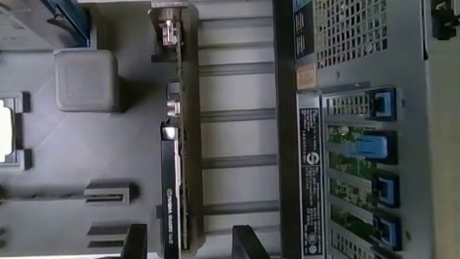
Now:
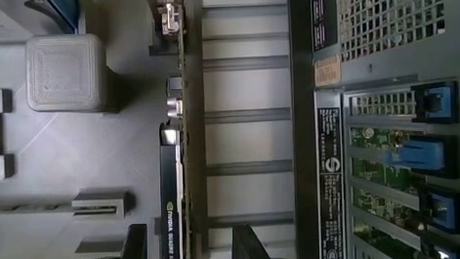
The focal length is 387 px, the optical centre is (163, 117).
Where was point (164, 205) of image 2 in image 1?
[164, 192]
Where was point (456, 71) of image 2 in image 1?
[395, 80]
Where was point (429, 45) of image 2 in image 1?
[379, 57]
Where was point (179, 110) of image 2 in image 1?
[177, 111]
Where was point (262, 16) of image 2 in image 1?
[251, 26]
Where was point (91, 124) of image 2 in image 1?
[100, 123]
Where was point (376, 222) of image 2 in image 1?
[349, 208]
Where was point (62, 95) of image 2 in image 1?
[83, 98]
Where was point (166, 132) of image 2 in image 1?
[166, 129]
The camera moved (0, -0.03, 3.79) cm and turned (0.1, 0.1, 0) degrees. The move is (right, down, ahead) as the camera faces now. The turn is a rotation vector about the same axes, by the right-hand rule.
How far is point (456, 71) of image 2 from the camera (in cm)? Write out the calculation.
Same point in image 1: (395, 80)
Lens distortion: small
Corrected for the turn = (395, 80) rotated by (-0.1, -0.1, 0) degrees = (394, 81)
Parallax in x = 394 − 456 = -62 px
Pixels from centre = 394 − 163 = 231 px
Depth = (focal length × move right − pixels from centre × move ahead) ÷ parallax = (387 × 0 − 231 × 3.79) ÷ (-62) = (0 − 875.49) ÷ (-62) = -875.49 ÷ (-62) = 14.1 cm
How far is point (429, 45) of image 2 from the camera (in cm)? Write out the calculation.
Same point in image 1: (379, 57)
Lens distortion: small
Corrected for the turn = (379, 57) rotated by (-0.1, -0.1, 0) degrees = (378, 58)
Parallax in x = 378 − 429 = -51 px
Pixels from centre = 378 − 163 = 215 px
Depth = (focal length × move right − pixels from centre × move ahead) ÷ parallax = (387 × 0 − 215 × 3.79) ÷ (-51) = (0 − 814.85) ÷ (-51) = -814.85 ÷ (-51) = 16.0 cm
